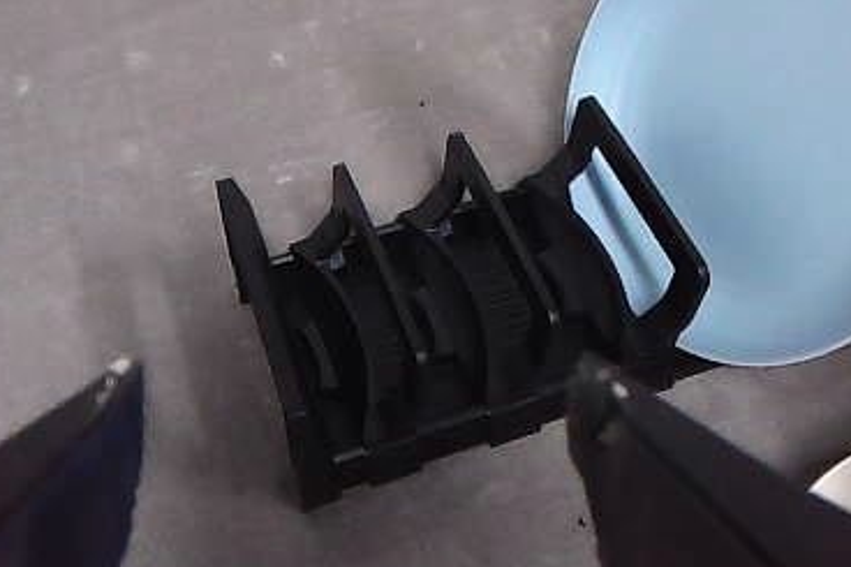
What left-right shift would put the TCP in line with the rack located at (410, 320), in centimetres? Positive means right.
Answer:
2.0
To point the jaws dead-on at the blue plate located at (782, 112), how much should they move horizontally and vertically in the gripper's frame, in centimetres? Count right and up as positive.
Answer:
(17.7, -5.5)
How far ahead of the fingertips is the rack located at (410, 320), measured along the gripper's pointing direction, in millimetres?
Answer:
248
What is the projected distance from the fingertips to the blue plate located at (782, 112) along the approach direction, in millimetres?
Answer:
308
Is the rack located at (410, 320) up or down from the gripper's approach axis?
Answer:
down
